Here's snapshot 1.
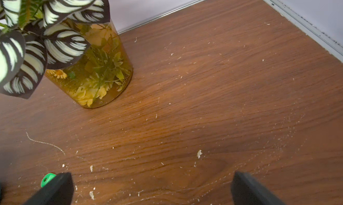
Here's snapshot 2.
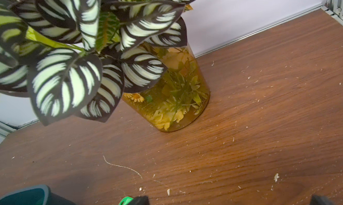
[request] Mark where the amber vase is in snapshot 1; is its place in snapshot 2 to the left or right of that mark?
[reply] right
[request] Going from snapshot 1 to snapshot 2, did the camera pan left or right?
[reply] left
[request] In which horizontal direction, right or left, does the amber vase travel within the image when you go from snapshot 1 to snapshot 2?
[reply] right
